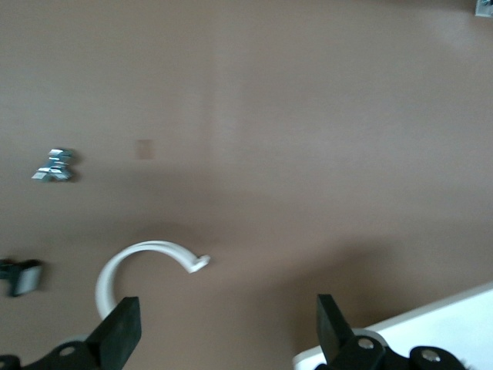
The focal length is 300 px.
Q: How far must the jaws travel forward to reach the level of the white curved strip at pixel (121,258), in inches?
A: Still 11.3 inches.
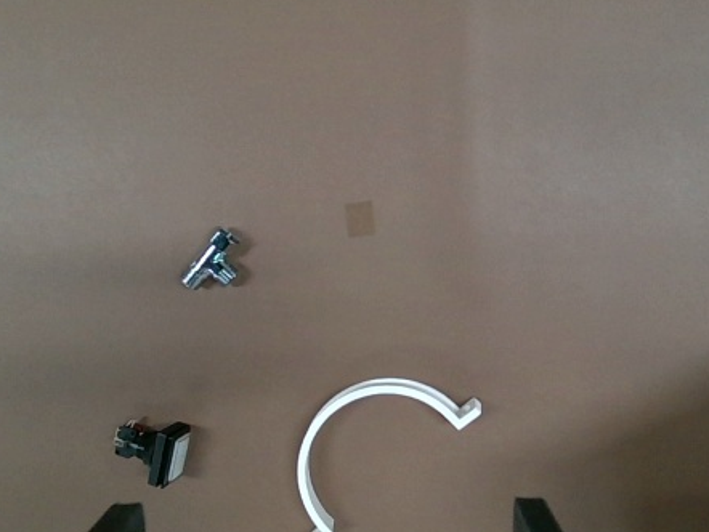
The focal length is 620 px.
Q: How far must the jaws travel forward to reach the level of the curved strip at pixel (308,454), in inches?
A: Still 14.8 inches.
